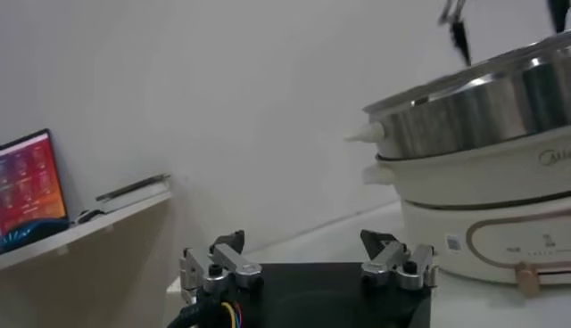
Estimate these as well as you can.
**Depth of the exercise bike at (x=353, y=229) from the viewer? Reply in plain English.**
No exercise bike in view, so I can't say.

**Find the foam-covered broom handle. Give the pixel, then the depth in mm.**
No foam-covered broom handle in view, so I can't say.

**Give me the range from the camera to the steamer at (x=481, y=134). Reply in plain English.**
Depth: 258 millimetres.

